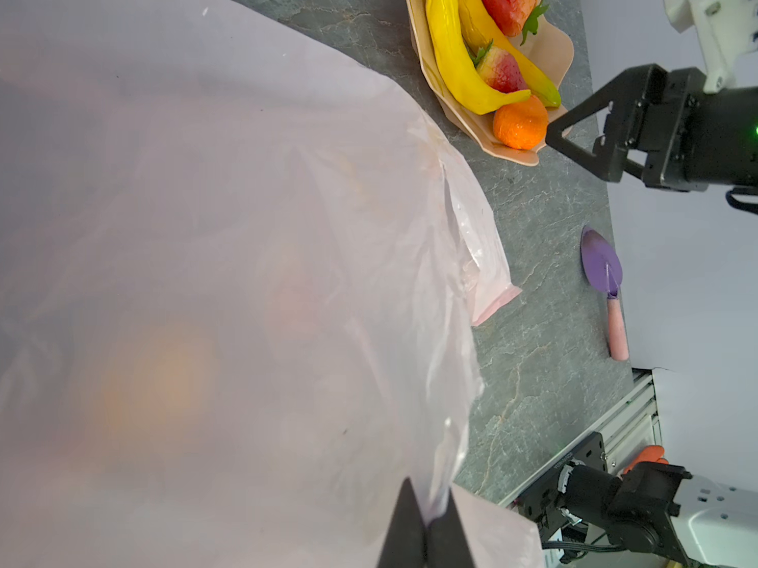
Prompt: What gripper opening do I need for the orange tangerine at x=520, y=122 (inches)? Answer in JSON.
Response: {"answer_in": 2.2}

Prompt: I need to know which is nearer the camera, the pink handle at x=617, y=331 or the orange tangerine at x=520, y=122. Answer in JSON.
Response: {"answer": "orange tangerine"}

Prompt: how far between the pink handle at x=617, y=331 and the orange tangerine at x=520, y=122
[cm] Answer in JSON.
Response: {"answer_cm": 39.0}

